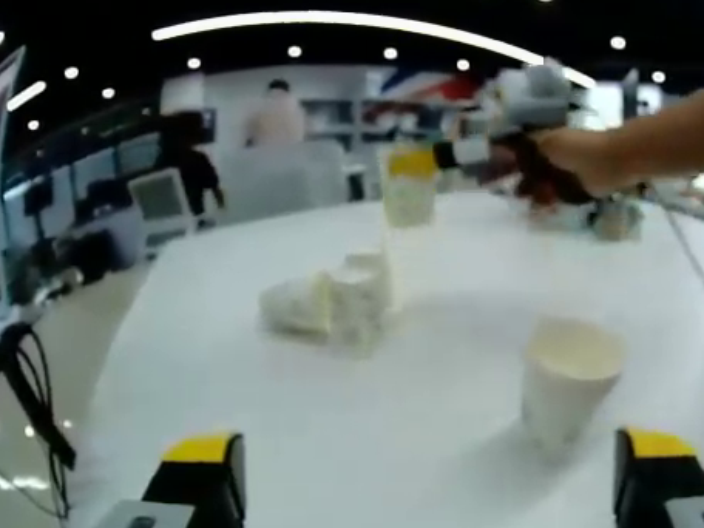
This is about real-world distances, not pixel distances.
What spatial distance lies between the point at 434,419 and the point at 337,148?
1.13m

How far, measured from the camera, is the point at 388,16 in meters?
3.27

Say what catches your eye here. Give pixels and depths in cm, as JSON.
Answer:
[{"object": "glossy white bench", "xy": [399, 519], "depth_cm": 16.5}]

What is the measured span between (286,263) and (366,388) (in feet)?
1.33

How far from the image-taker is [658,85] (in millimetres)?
2864

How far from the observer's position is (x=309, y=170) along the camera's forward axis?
3.891ft

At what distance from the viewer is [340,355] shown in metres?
0.35

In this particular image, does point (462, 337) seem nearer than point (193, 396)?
No

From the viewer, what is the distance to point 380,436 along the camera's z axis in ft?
0.78

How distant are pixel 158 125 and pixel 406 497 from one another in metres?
2.89

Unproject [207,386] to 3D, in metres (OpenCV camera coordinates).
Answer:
(-0.162, 0.125, 0.315)

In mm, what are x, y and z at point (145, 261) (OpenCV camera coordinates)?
(-1481, -55, 2008)

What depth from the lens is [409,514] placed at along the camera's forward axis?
0.17 m

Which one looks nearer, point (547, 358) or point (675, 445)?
point (675, 445)

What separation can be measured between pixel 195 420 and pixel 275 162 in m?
1.02

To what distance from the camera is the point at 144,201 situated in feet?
5.92

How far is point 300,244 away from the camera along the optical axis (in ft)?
2.54

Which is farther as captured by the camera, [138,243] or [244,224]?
[138,243]
